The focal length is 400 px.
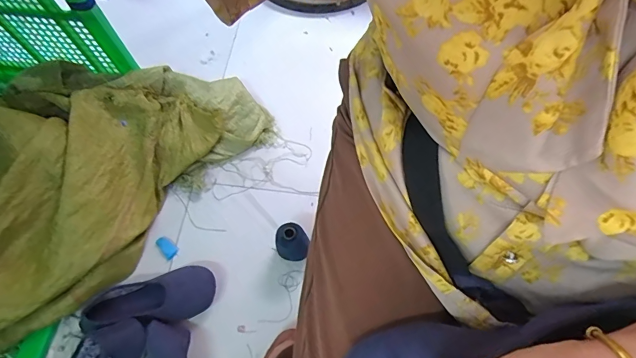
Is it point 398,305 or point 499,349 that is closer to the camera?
point 499,349

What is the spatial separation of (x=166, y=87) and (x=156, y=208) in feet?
0.95

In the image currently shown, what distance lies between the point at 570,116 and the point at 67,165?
2.687ft

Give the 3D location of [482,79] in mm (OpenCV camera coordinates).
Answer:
(82, -50, 199)

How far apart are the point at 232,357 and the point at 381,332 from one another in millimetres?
547

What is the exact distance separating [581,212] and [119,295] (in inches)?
31.73

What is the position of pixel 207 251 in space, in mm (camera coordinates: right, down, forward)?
(-233, 153, 834)

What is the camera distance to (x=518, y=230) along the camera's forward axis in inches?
10.53

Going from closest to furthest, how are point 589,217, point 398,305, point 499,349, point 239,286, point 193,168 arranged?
1. point 589,217
2. point 499,349
3. point 398,305
4. point 239,286
5. point 193,168

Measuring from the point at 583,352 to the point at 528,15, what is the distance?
181 millimetres

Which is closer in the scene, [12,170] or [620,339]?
[620,339]

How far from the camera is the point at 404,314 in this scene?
1.036ft

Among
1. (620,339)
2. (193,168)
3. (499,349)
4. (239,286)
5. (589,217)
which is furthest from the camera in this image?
(193,168)

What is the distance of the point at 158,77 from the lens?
917 millimetres

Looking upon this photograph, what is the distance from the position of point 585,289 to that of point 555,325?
42 millimetres

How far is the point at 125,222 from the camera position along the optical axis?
2.608 feet

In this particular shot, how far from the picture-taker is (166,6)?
1.01 m

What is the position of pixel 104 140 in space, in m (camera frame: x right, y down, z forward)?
(-0.443, -0.079, 0.821)

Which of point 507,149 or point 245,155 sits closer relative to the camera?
point 507,149

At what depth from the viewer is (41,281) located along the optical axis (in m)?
0.71

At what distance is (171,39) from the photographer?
1158mm

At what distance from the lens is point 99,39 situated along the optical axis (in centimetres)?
83.2

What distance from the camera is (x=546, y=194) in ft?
0.68
